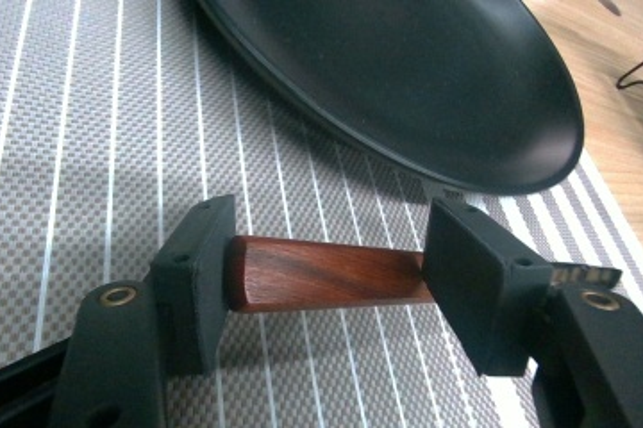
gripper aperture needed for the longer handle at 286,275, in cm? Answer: 1.5 cm.
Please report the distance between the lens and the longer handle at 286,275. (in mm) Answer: 85 mm.
